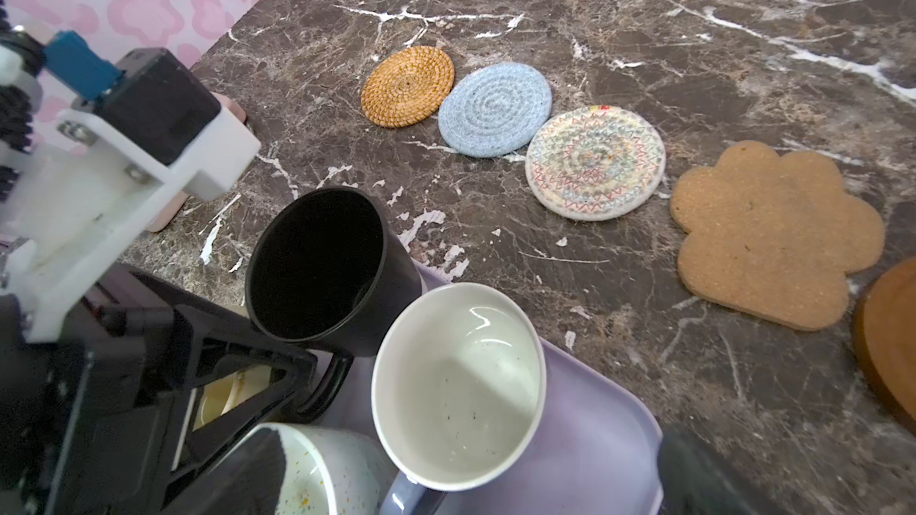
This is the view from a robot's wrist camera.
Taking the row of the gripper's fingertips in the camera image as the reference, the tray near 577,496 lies below it.
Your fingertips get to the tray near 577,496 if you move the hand 64 millimeters to the right, 142 millimeters down and 71 millimeters forward.
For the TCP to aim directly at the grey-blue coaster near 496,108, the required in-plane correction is 31 millimeters to the right and 14 millimeters up.
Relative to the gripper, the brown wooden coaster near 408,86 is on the left.
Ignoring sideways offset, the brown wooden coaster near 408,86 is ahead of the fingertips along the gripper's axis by 370 millimeters.
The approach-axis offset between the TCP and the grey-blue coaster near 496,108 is 310 millimeters.
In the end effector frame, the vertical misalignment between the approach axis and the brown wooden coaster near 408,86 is 24 millimeters up.
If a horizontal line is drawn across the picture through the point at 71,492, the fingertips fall above it.
